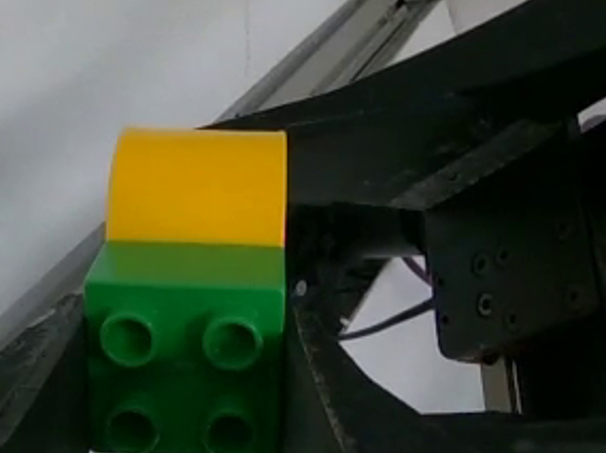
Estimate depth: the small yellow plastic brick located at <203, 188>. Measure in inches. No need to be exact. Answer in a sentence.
The distance from the camera to the small yellow plastic brick located at <203, 188> is 6 in.
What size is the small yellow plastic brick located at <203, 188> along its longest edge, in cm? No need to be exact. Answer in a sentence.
The longest side of the small yellow plastic brick located at <203, 188> is approximately 3 cm.
